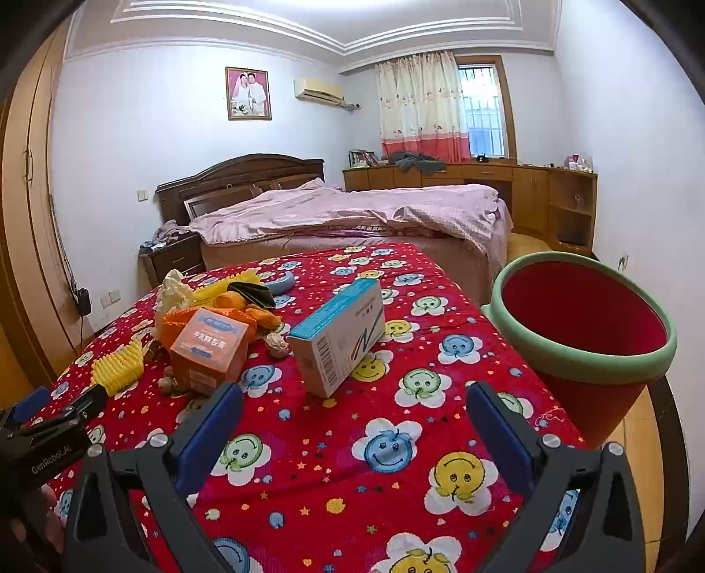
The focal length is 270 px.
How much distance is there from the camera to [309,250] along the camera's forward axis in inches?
46.76

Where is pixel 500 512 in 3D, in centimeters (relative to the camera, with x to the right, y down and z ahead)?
(6.8, 9.5, 8.3)

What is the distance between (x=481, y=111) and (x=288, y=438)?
13.104 feet

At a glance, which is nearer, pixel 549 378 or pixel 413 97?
pixel 549 378

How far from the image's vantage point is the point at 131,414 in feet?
0.52

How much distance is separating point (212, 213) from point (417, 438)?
2.29m

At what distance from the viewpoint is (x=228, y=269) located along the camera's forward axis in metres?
0.50

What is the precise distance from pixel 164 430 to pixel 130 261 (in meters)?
2.17

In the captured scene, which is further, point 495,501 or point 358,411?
point 358,411

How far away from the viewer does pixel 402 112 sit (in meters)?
2.99

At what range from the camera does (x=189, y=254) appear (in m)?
1.69

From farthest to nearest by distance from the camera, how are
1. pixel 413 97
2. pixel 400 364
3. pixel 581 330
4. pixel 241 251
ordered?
pixel 413 97 > pixel 241 251 > pixel 581 330 > pixel 400 364

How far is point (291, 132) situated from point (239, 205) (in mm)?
1328

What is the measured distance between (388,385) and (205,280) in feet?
1.43

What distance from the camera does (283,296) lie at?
34.3cm

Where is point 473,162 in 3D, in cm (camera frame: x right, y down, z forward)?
(140.6, -169.4, 263.9)

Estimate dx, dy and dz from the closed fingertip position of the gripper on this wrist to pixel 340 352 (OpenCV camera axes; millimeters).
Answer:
(-10, -5, 50)

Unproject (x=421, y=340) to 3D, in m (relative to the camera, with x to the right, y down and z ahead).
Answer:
(0.056, 0.028, 0.220)

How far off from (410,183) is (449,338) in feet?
11.08

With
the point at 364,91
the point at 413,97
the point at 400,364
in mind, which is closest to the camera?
the point at 400,364

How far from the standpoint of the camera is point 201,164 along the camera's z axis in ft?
6.21

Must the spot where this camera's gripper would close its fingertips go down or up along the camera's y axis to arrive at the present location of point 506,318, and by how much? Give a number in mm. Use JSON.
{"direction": "up", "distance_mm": 26}

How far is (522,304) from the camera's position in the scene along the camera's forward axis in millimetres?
323

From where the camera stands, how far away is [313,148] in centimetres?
300.6

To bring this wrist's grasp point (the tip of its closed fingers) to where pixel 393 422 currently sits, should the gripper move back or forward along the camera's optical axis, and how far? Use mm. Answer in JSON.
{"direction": "forward", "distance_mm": 19}

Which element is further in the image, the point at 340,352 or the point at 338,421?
the point at 340,352

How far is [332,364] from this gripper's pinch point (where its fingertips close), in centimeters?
4.6
